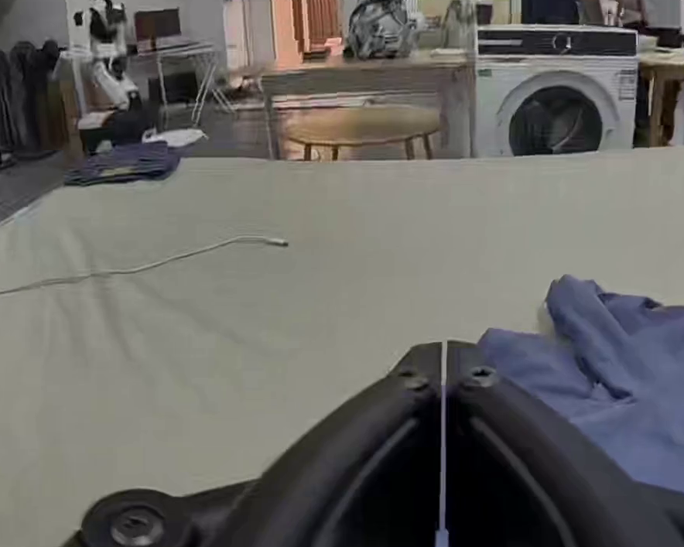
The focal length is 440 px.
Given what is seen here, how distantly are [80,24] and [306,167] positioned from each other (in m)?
3.271

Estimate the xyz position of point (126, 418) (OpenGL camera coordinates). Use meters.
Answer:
(-0.210, -0.149, -0.397)

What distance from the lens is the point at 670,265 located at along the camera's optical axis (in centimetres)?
47.6

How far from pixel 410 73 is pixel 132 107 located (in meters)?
2.883

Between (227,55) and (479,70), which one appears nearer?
(479,70)

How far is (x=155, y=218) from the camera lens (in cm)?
77.3

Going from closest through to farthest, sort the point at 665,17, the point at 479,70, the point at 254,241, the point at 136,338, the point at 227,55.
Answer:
the point at 136,338 < the point at 254,241 < the point at 479,70 < the point at 665,17 < the point at 227,55

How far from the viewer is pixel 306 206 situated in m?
0.783

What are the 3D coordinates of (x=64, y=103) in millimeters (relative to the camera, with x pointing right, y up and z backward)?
(-3067, 1547, -3975)

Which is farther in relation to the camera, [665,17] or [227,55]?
[227,55]

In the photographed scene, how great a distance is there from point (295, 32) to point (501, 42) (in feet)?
19.293

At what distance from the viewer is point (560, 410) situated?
13.89 inches

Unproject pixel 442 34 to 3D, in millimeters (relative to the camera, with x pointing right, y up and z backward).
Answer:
(1336, 3314, -5381)

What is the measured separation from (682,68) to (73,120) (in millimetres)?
5241

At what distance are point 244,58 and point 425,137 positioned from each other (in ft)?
16.919

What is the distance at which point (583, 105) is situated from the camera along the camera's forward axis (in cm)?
127.5

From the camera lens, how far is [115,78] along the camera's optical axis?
10.657ft

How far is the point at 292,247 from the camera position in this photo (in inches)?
25.82

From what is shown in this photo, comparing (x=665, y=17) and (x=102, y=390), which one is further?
(x=665, y=17)

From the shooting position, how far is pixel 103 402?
412 millimetres

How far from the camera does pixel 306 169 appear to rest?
953mm

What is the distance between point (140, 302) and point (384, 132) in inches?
52.38

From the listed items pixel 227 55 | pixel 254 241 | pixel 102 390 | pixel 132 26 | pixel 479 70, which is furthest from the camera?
pixel 227 55
